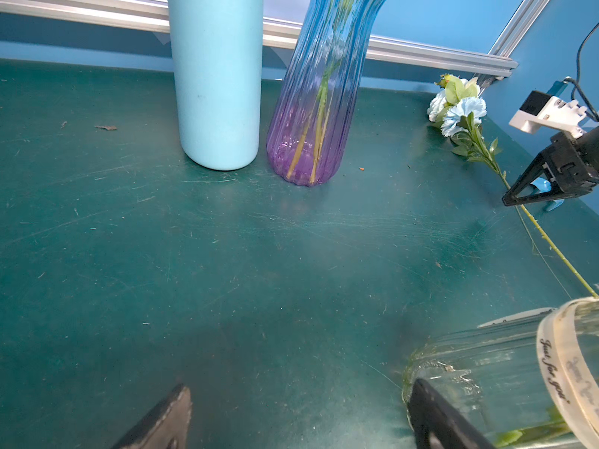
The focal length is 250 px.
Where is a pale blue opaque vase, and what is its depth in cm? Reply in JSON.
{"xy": [215, 28], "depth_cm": 20.6}
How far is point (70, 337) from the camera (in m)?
0.188
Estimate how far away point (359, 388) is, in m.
0.215
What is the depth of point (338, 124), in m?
0.281
